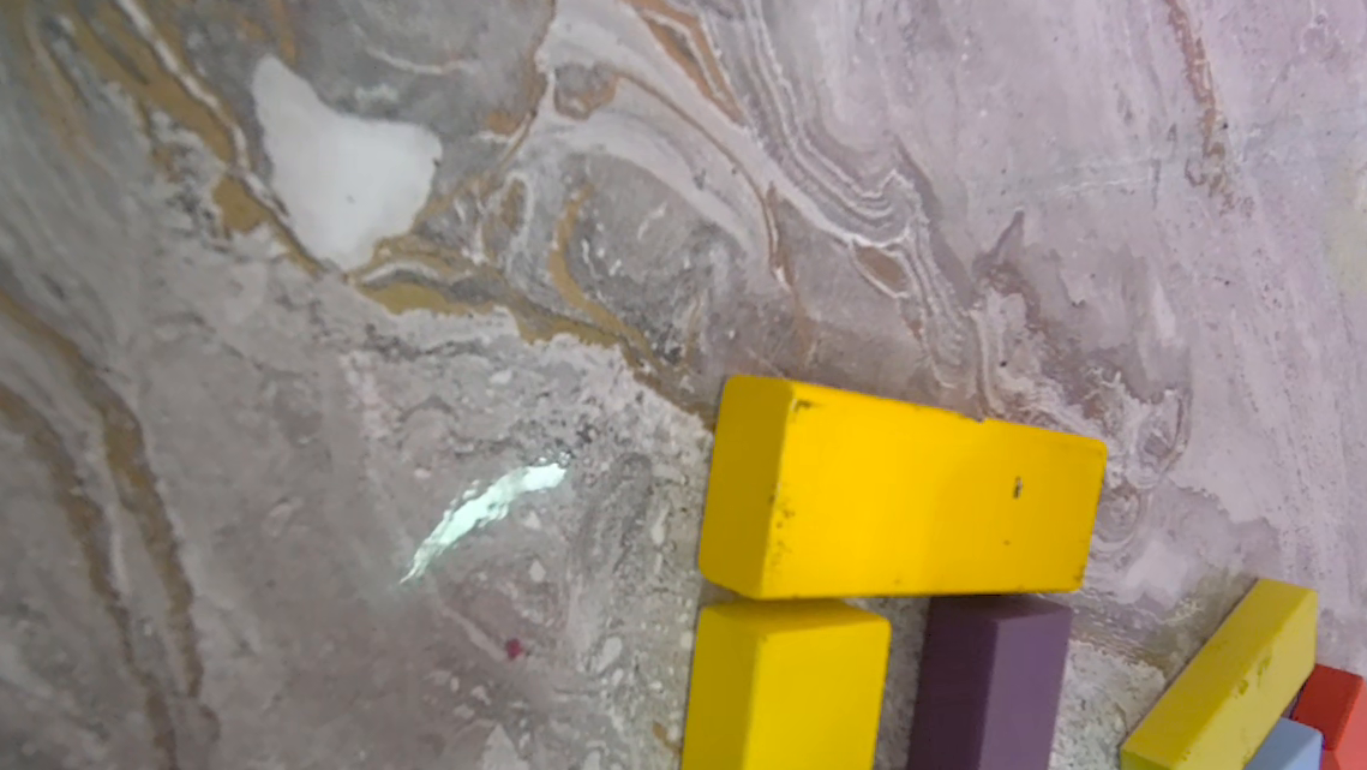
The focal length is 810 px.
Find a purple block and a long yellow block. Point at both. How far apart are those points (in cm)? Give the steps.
Purple block: at (999, 640), depth ≈ 15.1 cm
Long yellow block: at (862, 495), depth ≈ 12.4 cm
Gap across the image ≈ 4.3 cm
Depth gap = 15.1 − 12.4 = 2.7 cm
Distance = √(gap across the image² + depth gap²) = √(4.3² + 2.7²) = 5.1 cm
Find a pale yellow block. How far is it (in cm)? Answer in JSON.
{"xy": [1215, 716], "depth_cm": 21.7}
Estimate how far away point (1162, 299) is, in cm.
19.8
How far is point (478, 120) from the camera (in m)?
0.099
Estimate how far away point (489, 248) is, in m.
0.102
